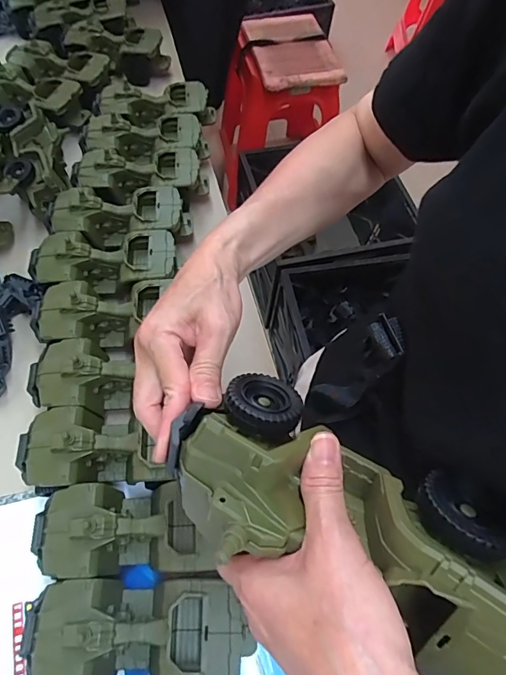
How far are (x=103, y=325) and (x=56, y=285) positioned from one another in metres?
0.07

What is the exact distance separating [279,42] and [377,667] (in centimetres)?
144.9

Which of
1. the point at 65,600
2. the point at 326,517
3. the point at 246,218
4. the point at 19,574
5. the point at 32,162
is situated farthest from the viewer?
the point at 32,162

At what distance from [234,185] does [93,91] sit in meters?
0.97

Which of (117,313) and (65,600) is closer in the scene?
(65,600)

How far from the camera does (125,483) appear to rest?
454mm

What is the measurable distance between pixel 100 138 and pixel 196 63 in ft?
2.31

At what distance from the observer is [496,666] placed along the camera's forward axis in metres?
0.19

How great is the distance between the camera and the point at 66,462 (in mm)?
414

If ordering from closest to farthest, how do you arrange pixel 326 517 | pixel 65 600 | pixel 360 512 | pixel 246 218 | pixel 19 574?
pixel 326 517 < pixel 360 512 < pixel 246 218 < pixel 65 600 < pixel 19 574

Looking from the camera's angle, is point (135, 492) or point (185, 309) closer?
point (185, 309)

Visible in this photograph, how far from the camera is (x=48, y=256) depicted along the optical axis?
1.717ft

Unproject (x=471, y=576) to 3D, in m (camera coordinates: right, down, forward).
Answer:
(0.086, 0.095, 0.182)

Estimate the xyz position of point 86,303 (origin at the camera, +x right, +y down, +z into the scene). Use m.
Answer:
(-0.191, -0.039, 0.484)

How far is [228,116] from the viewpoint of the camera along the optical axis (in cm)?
151.7

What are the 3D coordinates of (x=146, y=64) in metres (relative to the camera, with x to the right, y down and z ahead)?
(-0.195, -0.497, 0.773)

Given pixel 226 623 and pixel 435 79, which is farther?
pixel 226 623

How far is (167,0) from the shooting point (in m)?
0.91

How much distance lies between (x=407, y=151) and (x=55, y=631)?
18.36 inches

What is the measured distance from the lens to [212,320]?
0.27 meters

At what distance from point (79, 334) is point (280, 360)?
879mm

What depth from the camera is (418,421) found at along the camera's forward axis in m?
0.25

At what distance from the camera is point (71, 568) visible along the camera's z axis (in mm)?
378
